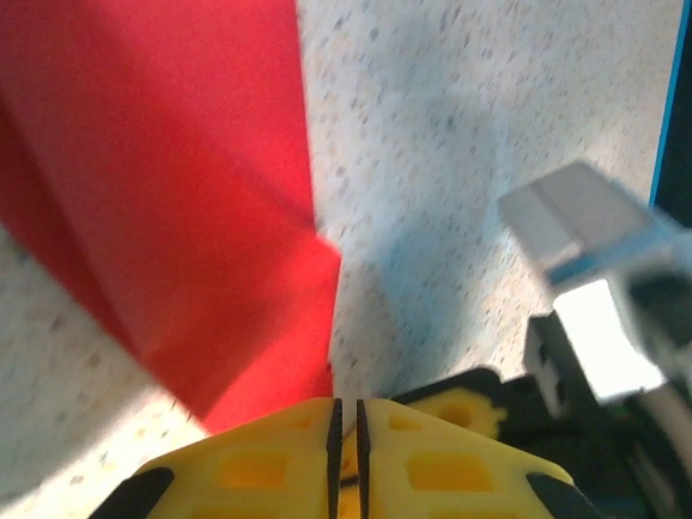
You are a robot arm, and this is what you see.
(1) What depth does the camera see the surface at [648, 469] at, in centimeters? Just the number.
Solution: 11.9
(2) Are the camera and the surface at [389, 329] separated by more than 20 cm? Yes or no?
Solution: No
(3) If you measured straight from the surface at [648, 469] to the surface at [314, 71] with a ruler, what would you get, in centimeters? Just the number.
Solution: 13.0
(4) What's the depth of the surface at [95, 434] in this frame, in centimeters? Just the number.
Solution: 9.0
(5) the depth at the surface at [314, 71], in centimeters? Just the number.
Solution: 11.0
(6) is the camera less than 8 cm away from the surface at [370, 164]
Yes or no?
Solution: No
